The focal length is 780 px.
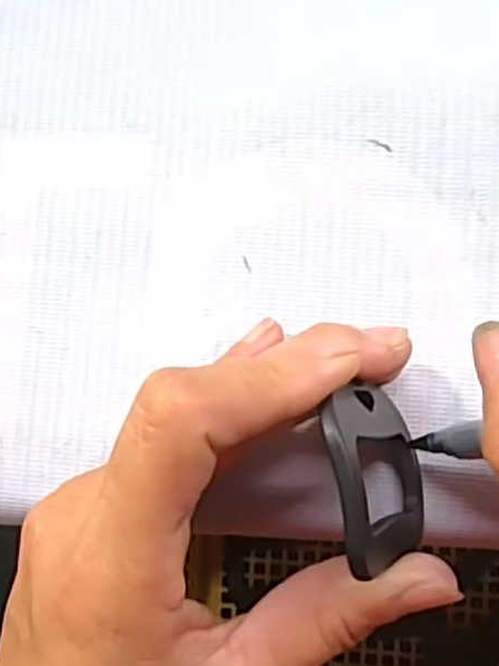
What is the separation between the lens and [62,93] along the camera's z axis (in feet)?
0.732

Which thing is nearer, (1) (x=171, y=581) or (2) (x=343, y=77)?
(1) (x=171, y=581)

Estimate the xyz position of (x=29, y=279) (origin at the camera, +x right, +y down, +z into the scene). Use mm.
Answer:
(-62, -15, 217)

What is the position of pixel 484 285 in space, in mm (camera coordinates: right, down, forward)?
(62, -12, 211)

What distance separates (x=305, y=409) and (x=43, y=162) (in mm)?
115

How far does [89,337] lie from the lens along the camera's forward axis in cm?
21.5

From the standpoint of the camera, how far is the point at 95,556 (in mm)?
148

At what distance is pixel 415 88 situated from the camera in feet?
0.715

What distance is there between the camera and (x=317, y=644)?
0.539ft

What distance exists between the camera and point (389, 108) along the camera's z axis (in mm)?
218

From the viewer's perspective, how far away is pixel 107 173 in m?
0.218

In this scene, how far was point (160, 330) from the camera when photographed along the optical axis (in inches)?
8.43

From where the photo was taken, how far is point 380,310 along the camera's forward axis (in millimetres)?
212

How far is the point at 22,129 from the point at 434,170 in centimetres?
11.6

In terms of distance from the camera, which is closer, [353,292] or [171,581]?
[171,581]

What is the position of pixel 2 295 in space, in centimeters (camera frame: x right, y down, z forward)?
(-7.0, -1.1, 21.7)

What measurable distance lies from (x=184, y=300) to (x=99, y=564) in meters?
0.087

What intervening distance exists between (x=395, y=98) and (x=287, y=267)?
5.5 centimetres

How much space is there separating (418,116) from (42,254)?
4.36 inches

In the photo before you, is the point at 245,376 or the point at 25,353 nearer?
the point at 245,376

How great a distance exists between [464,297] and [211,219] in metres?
0.071
